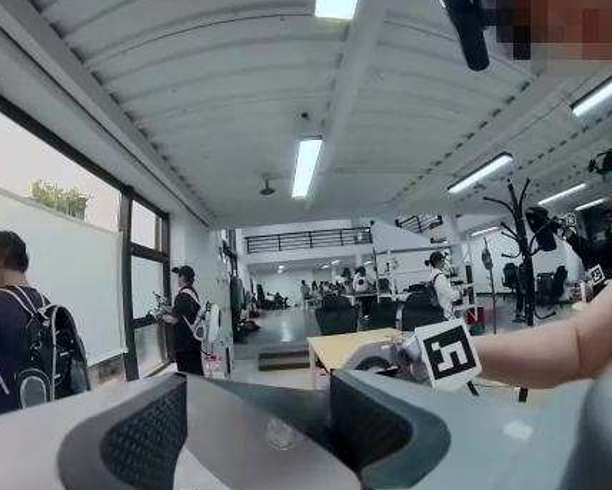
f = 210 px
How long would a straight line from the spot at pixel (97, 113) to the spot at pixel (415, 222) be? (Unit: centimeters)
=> 552.1
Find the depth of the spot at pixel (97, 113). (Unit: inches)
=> 39.3
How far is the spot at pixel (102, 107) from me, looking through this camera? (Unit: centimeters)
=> 99.8
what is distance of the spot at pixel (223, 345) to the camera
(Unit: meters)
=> 2.611
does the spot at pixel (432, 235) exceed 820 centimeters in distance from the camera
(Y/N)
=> N
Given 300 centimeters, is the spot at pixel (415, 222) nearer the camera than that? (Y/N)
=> N
